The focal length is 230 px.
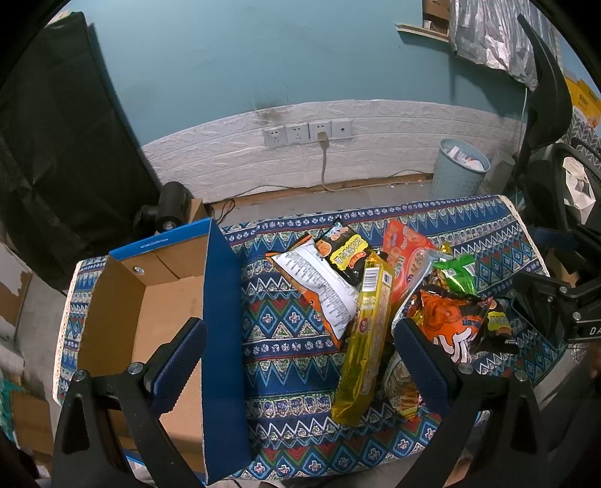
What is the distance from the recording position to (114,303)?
11.58 inches

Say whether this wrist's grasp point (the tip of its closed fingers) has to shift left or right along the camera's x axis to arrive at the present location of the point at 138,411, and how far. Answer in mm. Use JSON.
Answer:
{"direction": "left", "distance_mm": 45}

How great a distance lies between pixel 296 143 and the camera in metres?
0.819

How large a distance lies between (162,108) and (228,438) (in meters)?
0.936

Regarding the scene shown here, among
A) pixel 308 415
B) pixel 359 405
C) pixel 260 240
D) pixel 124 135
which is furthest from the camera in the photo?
pixel 124 135

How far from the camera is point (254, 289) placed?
1.102 ft

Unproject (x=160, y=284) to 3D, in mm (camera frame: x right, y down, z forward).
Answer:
(-265, 60, 383)

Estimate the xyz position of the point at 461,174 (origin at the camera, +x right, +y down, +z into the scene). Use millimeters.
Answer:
(608, -295, 667)

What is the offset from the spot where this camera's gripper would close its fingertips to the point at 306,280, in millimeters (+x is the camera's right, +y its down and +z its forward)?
(10, 0, 158)

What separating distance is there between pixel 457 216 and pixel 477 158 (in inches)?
24.11

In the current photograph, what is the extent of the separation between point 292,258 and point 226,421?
0.696 feet

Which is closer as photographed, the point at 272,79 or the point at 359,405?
the point at 359,405

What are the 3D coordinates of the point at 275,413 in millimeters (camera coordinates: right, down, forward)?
(-28, 192, 227)

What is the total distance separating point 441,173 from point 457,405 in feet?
3.154

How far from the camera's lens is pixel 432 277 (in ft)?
0.927

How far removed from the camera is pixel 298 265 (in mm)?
293

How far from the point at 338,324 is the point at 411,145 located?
2.989ft

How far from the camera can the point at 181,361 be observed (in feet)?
0.249

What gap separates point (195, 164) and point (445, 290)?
94.0cm

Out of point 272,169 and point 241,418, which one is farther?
point 272,169

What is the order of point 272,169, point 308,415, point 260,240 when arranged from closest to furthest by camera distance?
point 308,415 < point 260,240 < point 272,169

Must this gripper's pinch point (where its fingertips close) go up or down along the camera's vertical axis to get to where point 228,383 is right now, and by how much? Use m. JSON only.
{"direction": "down", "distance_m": 0.107}

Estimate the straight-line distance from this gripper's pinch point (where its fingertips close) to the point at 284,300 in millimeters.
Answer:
198

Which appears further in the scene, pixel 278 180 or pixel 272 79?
pixel 278 180

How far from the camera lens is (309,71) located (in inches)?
23.16

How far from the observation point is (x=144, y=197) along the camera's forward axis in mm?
752

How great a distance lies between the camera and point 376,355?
0.239 metres
